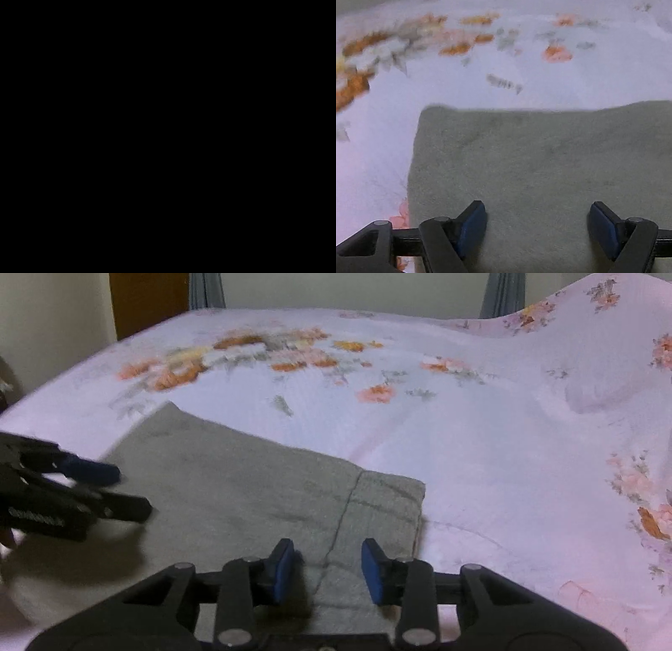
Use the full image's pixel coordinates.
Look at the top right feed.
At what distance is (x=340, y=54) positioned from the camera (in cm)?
50.4

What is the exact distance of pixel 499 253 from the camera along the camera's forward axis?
0.439ft

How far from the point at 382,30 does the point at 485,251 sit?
646 mm

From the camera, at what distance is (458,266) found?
73 mm

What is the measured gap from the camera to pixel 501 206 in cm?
15.9

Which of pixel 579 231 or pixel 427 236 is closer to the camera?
pixel 427 236

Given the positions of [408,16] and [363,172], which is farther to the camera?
[408,16]

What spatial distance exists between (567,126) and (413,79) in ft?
0.867

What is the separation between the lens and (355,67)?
0.433 m

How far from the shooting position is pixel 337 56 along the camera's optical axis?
0.495 meters

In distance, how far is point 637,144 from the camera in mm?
188

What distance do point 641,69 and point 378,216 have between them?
0.416m

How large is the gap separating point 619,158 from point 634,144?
20mm

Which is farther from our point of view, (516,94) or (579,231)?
(516,94)

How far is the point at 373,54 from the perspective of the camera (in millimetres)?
472

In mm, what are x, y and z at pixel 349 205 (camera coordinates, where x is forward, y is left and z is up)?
(212, 139, -59)

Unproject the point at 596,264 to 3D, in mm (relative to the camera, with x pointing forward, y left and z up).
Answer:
(125, -46, -66)
